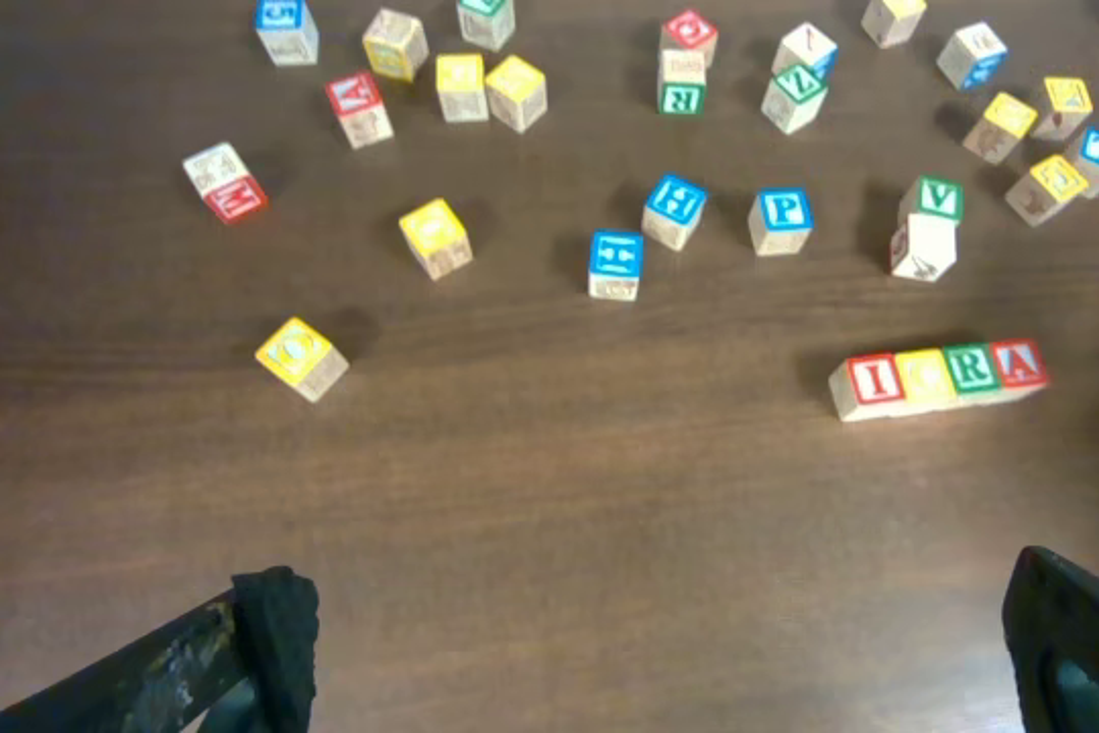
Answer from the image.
Q1. The red-lettered cube seen at (868, 387) won't move. To reach it, does the yellow cube seen at (432, 227) go up or down in the image?
A1. Down

Q2. Which direction, right or left, would a robot push the red-lettered cube seen at (868, 387) to get it to the yellow cube seen at (432, 227)?
A2. Left

Q3. is the yellow cube seen at (432, 227) less than 0.066m across
(Y/N)
A3. Y

